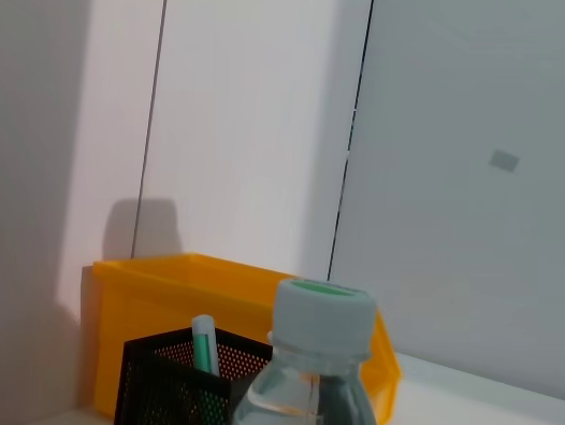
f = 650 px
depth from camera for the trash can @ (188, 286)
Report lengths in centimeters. 46.9 centimeters
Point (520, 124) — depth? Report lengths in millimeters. 820 millimeters
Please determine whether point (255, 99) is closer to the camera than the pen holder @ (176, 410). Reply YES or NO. NO
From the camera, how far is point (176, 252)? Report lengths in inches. 24.2 inches
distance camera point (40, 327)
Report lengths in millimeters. 483 millimeters
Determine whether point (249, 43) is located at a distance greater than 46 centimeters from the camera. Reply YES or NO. YES
